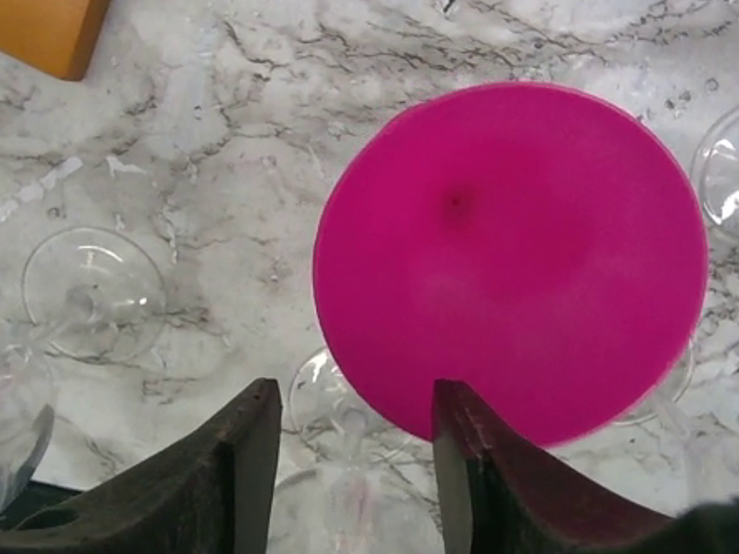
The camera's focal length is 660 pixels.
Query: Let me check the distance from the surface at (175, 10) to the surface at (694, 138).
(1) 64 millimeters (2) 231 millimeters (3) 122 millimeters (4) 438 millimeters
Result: 2
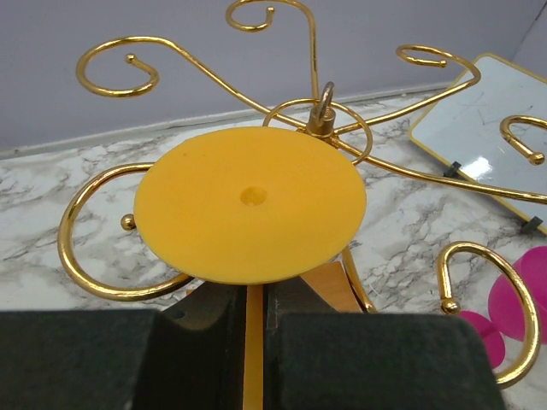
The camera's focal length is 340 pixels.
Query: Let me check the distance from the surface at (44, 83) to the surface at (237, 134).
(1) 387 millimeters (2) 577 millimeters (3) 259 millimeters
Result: 2
